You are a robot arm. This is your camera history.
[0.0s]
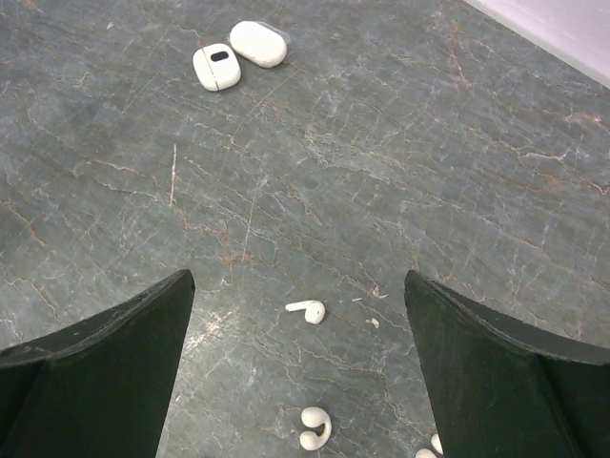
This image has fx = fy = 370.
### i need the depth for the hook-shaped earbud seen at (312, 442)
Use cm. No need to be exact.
Somewhere near 26 centimetres.

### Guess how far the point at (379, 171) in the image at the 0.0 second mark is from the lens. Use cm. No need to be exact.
Estimated at 35 centimetres.

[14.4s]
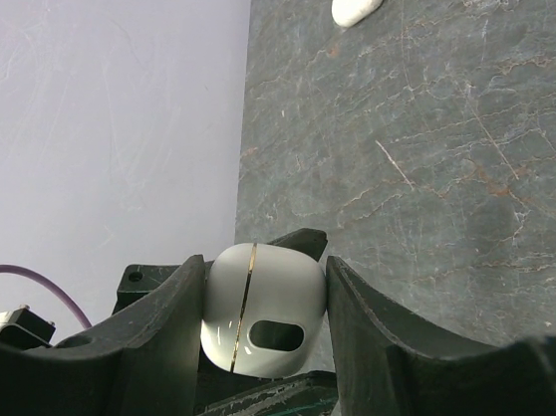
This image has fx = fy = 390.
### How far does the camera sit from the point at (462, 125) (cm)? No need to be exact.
29 centimetres from the camera.

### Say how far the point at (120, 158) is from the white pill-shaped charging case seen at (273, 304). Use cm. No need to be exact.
Close to 60 centimetres.

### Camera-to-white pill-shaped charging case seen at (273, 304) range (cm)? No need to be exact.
Its depth is about 14 centimetres.

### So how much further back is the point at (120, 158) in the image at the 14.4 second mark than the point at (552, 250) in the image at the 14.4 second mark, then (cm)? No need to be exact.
Estimated 43 centimetres.

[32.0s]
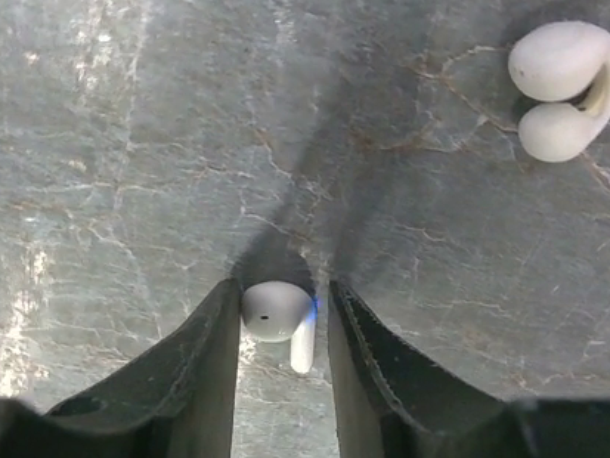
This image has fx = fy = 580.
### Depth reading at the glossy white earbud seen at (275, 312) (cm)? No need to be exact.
Somewhere near 15 centimetres.

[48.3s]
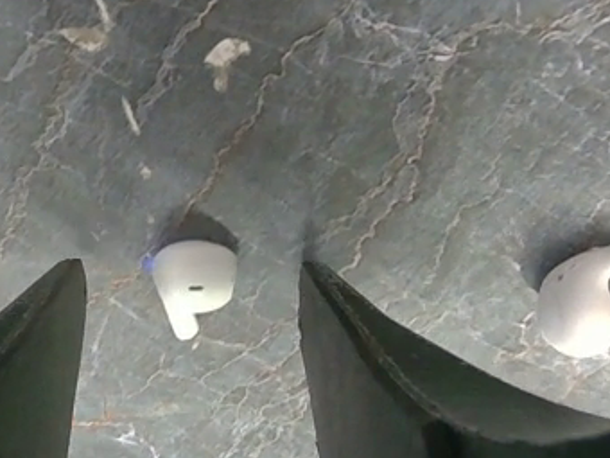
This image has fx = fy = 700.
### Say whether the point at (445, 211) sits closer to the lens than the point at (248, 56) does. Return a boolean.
false

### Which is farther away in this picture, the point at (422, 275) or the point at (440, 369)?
The point at (422, 275) is further away.

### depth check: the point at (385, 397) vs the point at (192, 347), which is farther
The point at (192, 347) is further.

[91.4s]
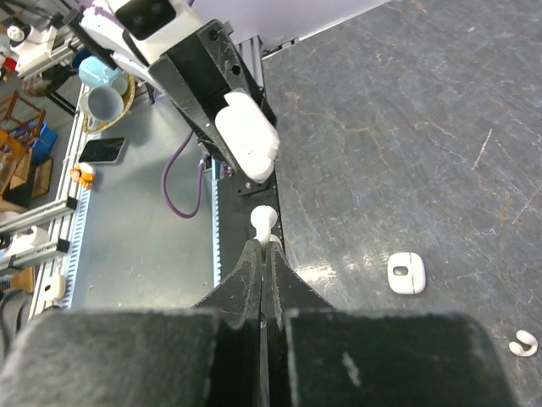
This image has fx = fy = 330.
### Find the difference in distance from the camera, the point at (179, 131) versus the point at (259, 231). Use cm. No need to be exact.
Roughly 59 centimetres farther from the camera.

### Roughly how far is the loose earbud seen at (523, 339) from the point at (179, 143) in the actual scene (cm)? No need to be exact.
approx 67 centimetres

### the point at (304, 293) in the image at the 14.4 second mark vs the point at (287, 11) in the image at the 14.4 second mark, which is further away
Probably the point at (287, 11) in the image at the 14.4 second mark.

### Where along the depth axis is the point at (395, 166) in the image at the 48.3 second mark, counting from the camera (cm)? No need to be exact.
Maybe 13 centimetres.

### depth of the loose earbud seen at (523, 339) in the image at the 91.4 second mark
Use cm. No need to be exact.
About 36 centimetres.

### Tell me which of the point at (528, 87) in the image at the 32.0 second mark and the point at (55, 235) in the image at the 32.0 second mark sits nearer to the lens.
The nearer one is the point at (528, 87) in the image at the 32.0 second mark.

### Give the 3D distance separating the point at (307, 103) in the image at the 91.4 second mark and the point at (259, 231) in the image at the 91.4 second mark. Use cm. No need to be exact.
roughly 52 centimetres

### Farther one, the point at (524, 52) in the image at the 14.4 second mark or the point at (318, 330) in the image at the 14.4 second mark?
The point at (524, 52) in the image at the 14.4 second mark, by depth.

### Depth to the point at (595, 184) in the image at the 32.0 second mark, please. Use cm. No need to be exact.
The camera is 13 centimetres from the point at (595, 184) in the image at the 32.0 second mark.

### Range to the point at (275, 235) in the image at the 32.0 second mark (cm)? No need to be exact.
Approximately 14 centimetres.

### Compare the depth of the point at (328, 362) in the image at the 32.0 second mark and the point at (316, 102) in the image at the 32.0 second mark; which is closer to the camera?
The point at (316, 102) in the image at the 32.0 second mark, I think.

